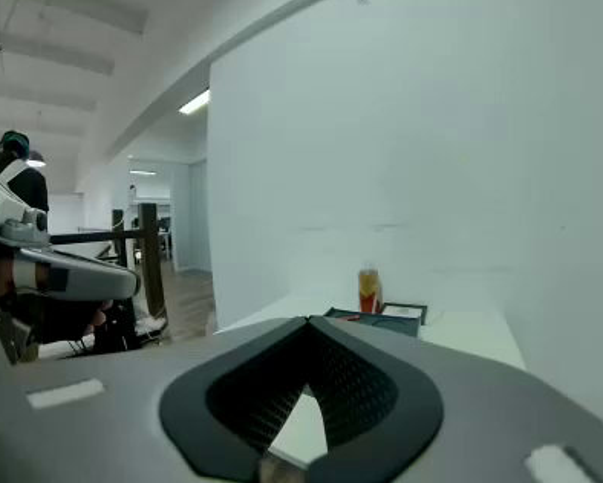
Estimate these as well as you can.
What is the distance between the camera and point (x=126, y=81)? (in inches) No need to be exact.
86 in
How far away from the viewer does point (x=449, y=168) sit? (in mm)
598 mm
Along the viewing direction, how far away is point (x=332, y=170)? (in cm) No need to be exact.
81 cm
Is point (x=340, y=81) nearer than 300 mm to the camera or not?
no
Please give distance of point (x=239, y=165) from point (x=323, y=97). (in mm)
531 mm
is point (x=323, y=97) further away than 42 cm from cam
yes
